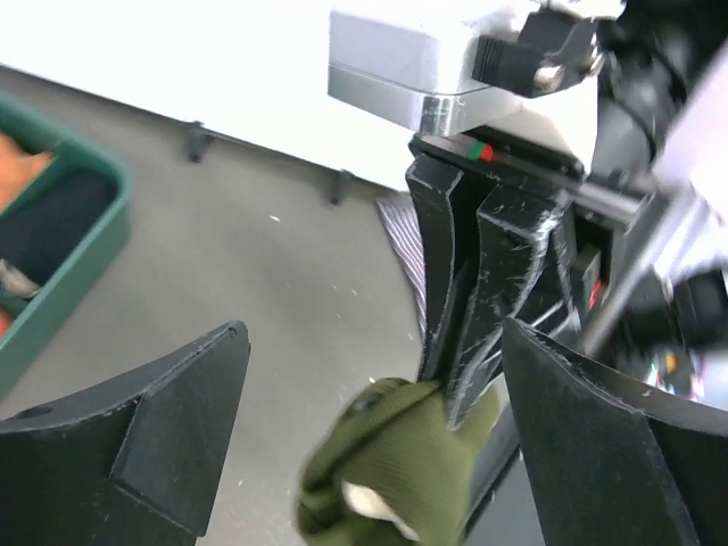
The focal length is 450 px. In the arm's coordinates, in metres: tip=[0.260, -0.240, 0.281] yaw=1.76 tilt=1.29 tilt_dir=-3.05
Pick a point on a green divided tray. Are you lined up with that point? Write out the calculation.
Green divided tray: pixel (41, 315)
Where the gripper would land if it went straight down: (275, 409)
Gap right in the image ≈ -0.172 m
Gap up in the image ≈ 0.050 m
Image right, in the arm's axes = (cos(yaw), sin(yaw)) = (cos(1.76), sin(1.76)) = (-0.188, 0.982)
Image up, in the arm's axes = (-sin(yaw), cos(yaw)) = (-0.982, -0.188)
Move = gap right × image right + gap up × image up = -0.172 × (-0.188, 0.982) + 0.050 × (-0.982, -0.188) = (-0.017, -0.178) m
Target = tip + move = (0.260, -0.240) + (-0.017, -0.178) = (0.243, -0.418) m
Length of the move = √((-0.017)² + (-0.178)²) = 0.179 m
Lined up (within 0.02 m)? 0.179 ≥ 0.02, so no
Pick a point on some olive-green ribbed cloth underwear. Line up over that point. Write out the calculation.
Olive-green ribbed cloth underwear: pixel (393, 446)
Where the gripper would land if it went straight down: (275, 409)
Gap right in the image ≈ 0.024 m
Gap up in the image ≈ -0.035 m
Image right, in the arm's axes = (cos(yaw), sin(yaw)) = (cos(1.76), sin(1.76)) = (-0.188, 0.982)
Image up, in the arm's axes = (-sin(yaw), cos(yaw)) = (-0.982, -0.188)
Move = gap right × image right + gap up × image up = 0.024 × (-0.188, 0.982) + (-0.035) × (-0.982, -0.188) = (0.030, 0.030) m
Target = tip + move = (0.260, -0.240) + (0.030, 0.030) = (0.290, -0.210) m
Length of the move = √(0.030² + 0.030²) = 0.042 m
Lined up already (within 0.02 m)? 0.042 ≥ 0.02, so no
